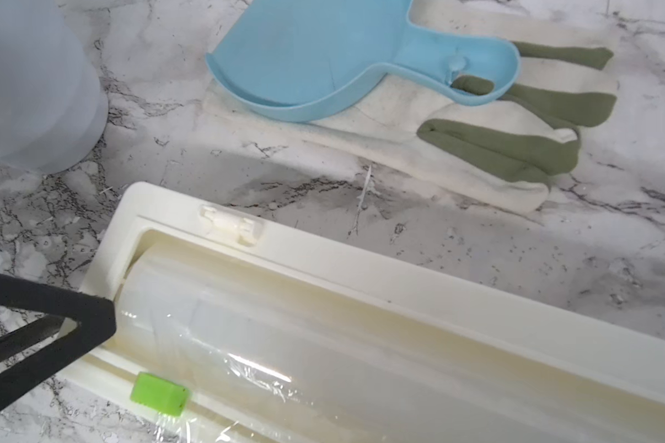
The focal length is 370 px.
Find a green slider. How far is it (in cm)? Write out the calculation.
Position in the image: (155, 391)
Edge pixels: (134, 384), (184, 404)
Size in the image = sqrt((184 - 134)^2 + (404 - 384)^2) = 54 px
Physical size: about 2.3 cm
Distance = focal length * physical size / size in the image = 370 * 2.3 / 54 = 15.8 cm
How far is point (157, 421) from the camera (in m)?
0.15
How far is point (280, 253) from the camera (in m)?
0.16
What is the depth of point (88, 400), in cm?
23.8
